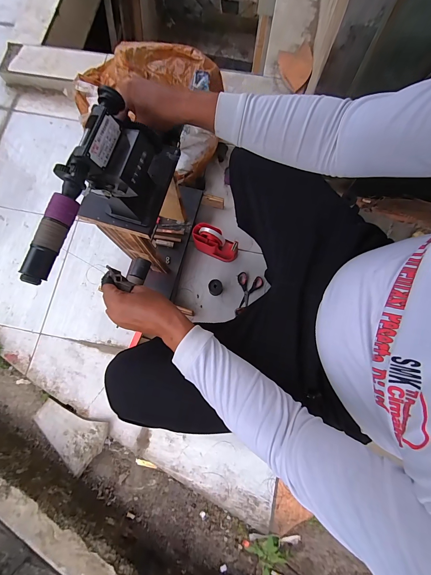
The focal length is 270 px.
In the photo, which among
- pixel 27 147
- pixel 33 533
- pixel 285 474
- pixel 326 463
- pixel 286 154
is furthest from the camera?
pixel 27 147

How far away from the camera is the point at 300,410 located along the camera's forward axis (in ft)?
1.272

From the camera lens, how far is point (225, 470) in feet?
2.514

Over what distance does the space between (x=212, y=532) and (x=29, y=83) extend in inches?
66.33

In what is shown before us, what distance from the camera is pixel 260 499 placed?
0.749 m

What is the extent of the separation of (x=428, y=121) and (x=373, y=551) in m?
0.405

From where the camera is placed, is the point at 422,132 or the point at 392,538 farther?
the point at 422,132

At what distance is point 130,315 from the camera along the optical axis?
0.435 m

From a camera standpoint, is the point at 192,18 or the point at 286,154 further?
the point at 192,18

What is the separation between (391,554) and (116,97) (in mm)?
566

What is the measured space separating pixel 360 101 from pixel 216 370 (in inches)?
16.66

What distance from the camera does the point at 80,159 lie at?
0.347 m

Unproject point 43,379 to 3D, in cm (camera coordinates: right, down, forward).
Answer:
(-53.6, 28.5, 82.9)

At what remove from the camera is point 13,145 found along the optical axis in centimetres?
101.9

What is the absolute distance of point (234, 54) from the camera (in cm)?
196.6

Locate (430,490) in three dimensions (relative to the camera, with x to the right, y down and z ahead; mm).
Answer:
(156, 147, 193)

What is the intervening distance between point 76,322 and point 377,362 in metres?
0.846

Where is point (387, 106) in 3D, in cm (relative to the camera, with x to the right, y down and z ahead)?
(21.5, -22.5, 33.3)

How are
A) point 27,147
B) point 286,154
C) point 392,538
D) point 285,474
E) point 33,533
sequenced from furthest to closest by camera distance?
point 27,147 → point 33,533 → point 286,154 → point 285,474 → point 392,538

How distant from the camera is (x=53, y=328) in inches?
33.96

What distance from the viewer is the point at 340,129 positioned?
377 mm

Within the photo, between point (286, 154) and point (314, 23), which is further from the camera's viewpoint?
point (314, 23)

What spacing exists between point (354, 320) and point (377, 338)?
66 mm
